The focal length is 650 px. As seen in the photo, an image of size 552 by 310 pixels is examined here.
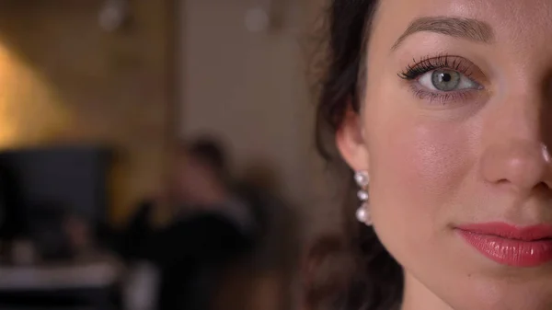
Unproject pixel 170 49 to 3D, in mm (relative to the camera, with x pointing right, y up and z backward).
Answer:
(-581, 584, -3572)

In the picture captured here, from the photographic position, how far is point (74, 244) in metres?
3.35

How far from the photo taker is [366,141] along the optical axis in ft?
2.36

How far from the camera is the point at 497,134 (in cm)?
55

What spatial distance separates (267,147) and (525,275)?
3.09m

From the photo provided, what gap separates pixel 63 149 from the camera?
357 centimetres

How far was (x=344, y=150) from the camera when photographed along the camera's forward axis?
2.64 feet

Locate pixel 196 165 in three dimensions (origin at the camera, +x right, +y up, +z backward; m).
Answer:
(-0.39, -0.05, -3.21)

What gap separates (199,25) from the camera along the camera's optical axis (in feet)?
11.7

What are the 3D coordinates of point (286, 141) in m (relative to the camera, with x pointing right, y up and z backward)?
(0.06, 0.08, -3.62)

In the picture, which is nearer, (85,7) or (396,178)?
(396,178)

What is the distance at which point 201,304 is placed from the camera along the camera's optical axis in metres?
2.85

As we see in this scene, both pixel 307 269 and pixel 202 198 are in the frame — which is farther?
pixel 202 198

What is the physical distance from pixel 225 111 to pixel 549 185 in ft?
10.3

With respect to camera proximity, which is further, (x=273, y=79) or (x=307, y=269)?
(x=273, y=79)

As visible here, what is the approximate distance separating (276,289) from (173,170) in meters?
0.86

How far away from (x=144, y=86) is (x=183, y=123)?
294 millimetres

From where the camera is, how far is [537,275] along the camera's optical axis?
56 centimetres

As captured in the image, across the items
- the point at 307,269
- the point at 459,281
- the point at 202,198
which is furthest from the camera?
the point at 202,198

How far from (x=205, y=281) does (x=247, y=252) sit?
0.42 m

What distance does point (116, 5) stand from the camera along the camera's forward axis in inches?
138

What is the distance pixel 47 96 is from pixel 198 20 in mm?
926

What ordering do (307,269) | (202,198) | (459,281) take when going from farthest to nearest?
(202,198)
(307,269)
(459,281)
